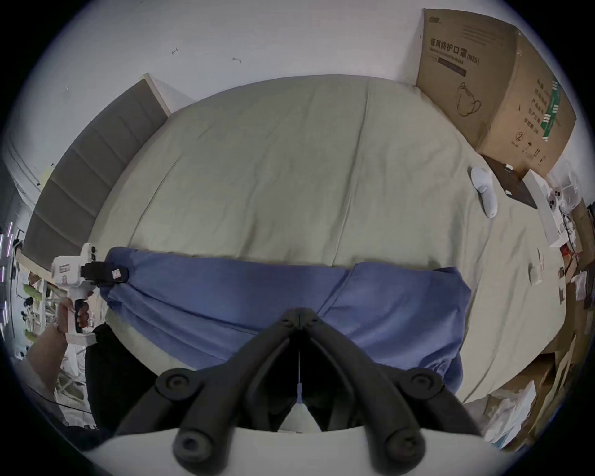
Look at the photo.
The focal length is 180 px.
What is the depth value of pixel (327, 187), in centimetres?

28.7 cm

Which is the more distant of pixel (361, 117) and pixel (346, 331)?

pixel (361, 117)

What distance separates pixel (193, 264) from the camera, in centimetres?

25.8 cm

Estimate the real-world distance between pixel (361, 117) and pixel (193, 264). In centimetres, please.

51.6 cm

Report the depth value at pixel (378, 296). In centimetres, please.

19.8 cm

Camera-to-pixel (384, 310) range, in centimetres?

19.0 cm

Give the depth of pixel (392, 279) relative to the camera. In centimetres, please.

20.4 cm

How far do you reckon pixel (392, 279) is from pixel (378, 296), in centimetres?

3.0 cm

